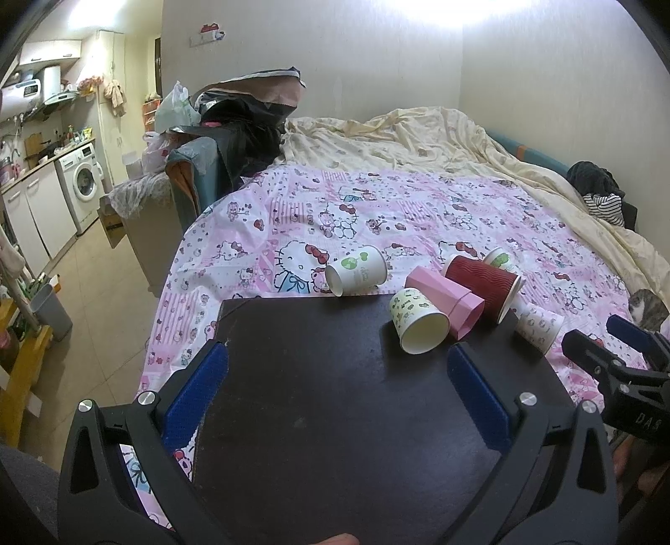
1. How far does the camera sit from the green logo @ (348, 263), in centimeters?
38.8 centimeters.
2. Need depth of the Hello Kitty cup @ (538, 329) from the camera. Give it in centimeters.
29.5 centimeters.
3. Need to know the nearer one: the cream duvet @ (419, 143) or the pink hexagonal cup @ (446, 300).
The pink hexagonal cup.
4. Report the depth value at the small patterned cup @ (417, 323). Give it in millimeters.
293 millimeters.
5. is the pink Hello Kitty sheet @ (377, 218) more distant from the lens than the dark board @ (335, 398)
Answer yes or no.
Yes.
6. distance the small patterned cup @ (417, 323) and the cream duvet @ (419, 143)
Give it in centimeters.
127.1 centimeters.
